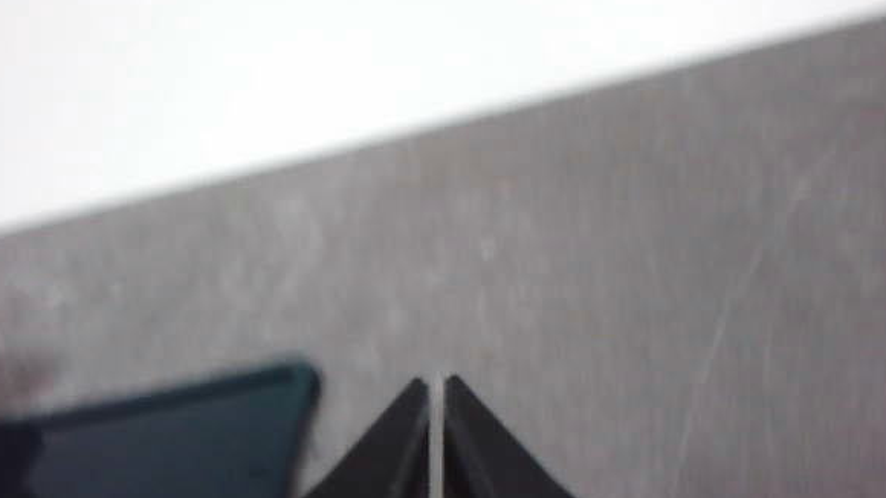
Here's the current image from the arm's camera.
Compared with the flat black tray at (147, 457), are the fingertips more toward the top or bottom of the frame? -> top
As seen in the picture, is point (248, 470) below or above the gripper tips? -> below
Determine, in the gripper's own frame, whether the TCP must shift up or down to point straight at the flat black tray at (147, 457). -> down
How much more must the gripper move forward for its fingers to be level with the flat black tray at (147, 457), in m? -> 0.221
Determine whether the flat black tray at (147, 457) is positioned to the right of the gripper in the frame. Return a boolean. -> false
